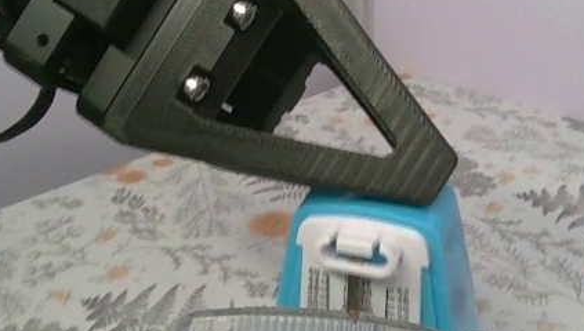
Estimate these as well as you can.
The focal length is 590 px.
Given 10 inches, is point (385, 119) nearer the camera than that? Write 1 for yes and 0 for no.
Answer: 1
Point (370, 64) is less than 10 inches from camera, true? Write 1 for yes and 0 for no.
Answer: 1
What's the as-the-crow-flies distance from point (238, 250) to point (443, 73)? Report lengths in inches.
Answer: Around 17.3 inches, point to point.
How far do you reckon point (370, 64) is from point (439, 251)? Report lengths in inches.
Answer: That's roughly 1.9 inches.
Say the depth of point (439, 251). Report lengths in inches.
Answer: 5.7 inches, roughly.
